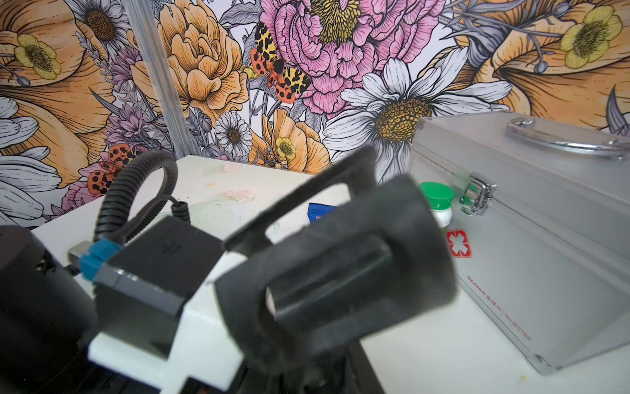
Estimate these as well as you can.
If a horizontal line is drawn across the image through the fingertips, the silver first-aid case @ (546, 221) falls above it.
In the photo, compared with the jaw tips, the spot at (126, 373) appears lower.
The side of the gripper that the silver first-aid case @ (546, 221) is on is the right.
